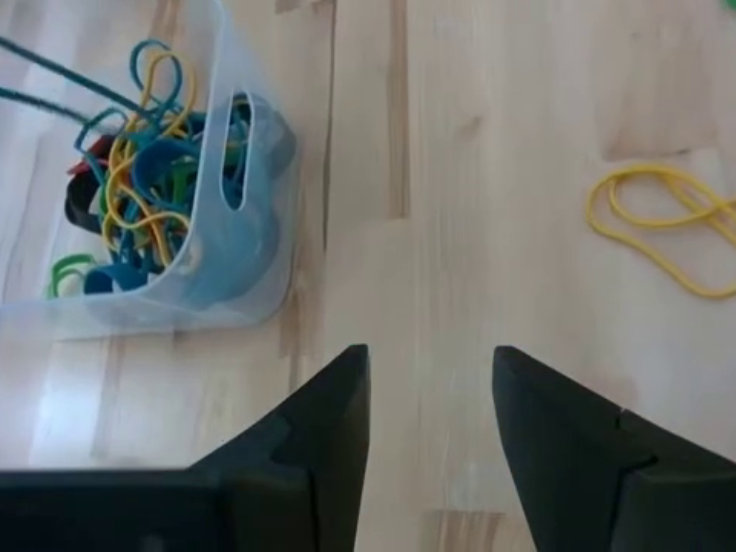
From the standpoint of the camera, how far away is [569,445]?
0.07 metres

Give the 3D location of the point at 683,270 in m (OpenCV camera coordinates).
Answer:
(0.123, -0.002, 0.187)

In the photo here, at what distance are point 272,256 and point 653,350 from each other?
0.569 feet

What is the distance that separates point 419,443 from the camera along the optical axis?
0.669 ft

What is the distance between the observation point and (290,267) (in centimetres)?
25.4

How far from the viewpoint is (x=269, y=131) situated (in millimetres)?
246

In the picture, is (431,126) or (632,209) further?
(431,126)

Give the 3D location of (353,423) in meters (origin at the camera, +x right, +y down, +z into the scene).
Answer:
(-0.002, 0.024, 0.080)

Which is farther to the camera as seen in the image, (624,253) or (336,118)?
(336,118)

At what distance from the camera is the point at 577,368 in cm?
19.1

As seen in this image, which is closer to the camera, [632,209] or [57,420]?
[632,209]

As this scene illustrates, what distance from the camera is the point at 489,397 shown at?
0.654ft

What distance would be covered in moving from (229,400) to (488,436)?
125 millimetres

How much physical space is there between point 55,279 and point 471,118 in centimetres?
25.1

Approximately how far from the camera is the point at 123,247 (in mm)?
257

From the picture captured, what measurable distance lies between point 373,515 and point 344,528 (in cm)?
13.7

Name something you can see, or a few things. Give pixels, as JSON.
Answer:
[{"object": "yellow figure-eight band", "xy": [706, 226]}]

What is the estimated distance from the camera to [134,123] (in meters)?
0.25
